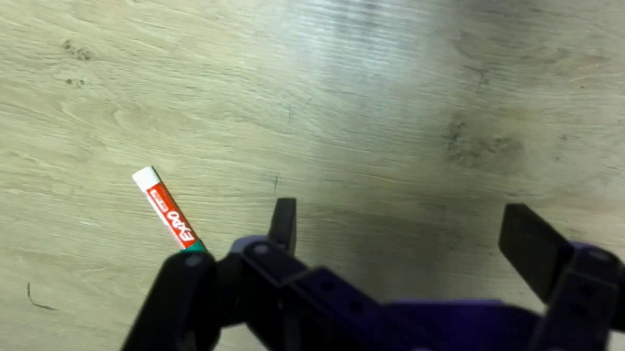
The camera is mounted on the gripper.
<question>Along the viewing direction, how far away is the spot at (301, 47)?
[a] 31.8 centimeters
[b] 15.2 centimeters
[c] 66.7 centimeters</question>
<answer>[a]</answer>
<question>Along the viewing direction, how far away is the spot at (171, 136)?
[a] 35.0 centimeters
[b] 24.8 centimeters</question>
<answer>[a]</answer>
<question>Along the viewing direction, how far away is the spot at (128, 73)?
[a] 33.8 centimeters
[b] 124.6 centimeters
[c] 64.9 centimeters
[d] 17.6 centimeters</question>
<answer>[a]</answer>
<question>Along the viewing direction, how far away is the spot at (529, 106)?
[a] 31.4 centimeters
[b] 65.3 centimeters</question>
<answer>[a]</answer>
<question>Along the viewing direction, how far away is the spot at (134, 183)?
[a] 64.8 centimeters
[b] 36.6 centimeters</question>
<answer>[b]</answer>
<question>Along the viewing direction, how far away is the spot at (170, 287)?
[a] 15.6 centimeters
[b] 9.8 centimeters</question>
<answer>[b]</answer>
